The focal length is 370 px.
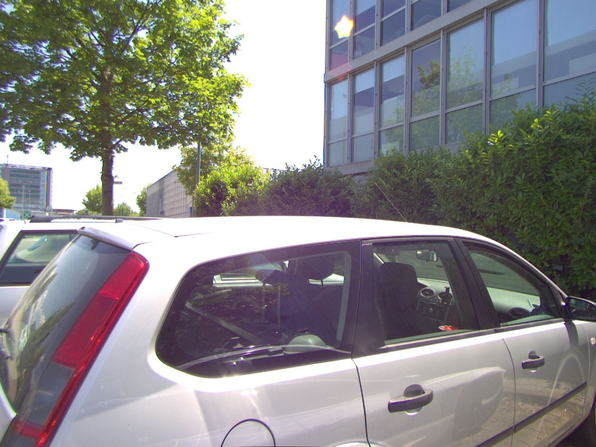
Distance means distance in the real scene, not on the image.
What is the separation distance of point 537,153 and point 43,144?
11.2 meters

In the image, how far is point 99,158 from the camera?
348 inches

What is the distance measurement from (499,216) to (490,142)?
105 cm

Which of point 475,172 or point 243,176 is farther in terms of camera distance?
point 243,176

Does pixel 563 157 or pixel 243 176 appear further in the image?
pixel 243 176

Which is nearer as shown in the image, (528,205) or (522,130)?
(528,205)

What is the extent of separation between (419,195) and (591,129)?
9.44 ft

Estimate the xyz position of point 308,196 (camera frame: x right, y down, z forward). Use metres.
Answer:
(0.25, -0.65, 9.16)

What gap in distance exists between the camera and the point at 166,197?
54382 millimetres

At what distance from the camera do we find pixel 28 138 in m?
9.49

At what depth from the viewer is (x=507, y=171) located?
211 inches

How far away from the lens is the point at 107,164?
880 centimetres

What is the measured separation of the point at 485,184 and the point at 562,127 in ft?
3.77

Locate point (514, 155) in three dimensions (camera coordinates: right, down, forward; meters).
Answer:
(3.01, -0.92, 5.26)

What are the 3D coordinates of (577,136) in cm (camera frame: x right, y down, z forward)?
(354, -106, 484)

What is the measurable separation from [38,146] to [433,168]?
9964mm

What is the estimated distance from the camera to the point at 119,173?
56.2ft

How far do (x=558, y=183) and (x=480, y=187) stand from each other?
3.03ft

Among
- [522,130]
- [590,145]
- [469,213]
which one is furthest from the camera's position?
[469,213]

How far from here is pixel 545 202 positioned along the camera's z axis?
504cm

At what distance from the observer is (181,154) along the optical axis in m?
19.2

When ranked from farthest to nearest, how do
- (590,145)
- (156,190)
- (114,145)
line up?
(156,190)
(114,145)
(590,145)

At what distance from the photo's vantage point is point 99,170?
8.77m
